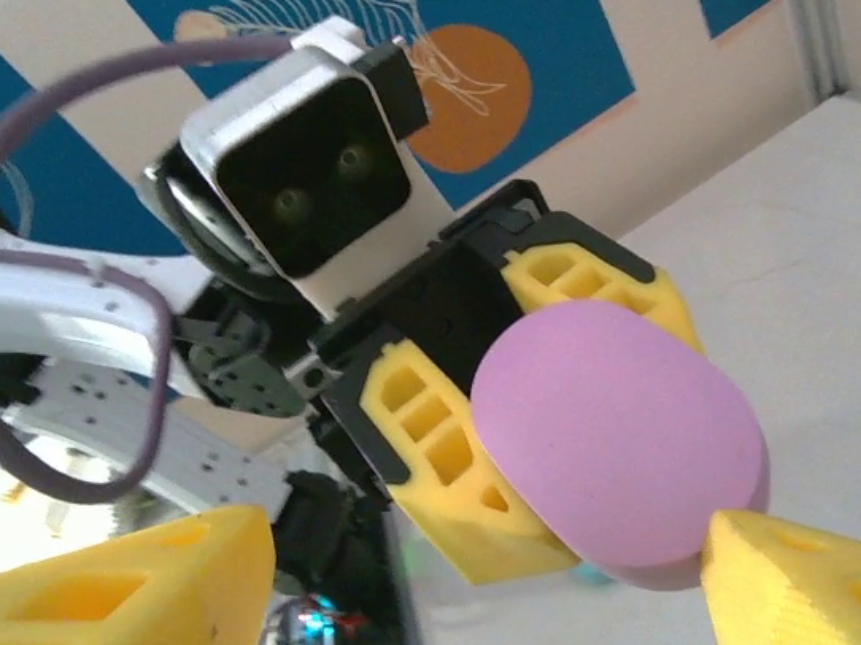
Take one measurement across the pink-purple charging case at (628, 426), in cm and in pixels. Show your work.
Physical size ≈ 4.0 cm
Edges: (541, 520), (697, 353)
Apparent size = √((697 - 541)² + (520 - 353)²) = 229 px
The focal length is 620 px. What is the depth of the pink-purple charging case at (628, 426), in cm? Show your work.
Distance from the camera = focal length × physical size / apparent size = 620 × 4.0 / 229 = 10.8 cm
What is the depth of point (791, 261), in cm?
61.4
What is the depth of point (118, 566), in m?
0.07
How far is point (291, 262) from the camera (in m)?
0.15
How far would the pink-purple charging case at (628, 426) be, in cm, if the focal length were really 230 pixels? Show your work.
Distance from the camera = focal length × physical size / apparent size = 230 × 4.0 / 229 = 4.0 cm
